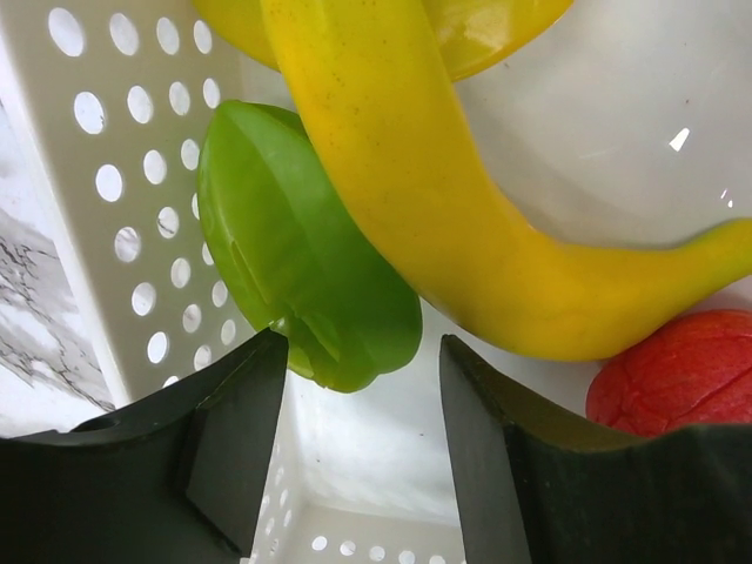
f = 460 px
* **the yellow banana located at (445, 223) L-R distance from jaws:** 0.021 m right.
